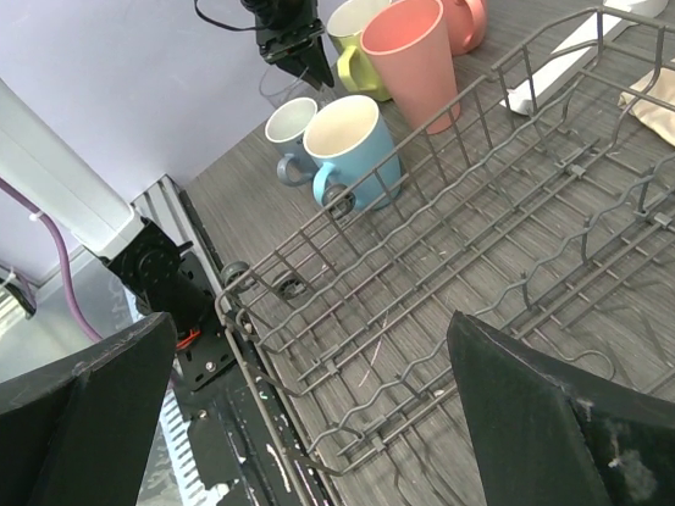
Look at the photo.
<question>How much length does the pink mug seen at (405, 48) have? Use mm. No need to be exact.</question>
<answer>119 mm</answer>
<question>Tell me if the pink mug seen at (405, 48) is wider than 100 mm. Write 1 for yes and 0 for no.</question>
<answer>0</answer>
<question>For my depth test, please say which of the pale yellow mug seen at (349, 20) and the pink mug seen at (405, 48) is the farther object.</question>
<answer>The pale yellow mug</answer>
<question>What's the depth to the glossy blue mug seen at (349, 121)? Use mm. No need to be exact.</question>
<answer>500 mm</answer>
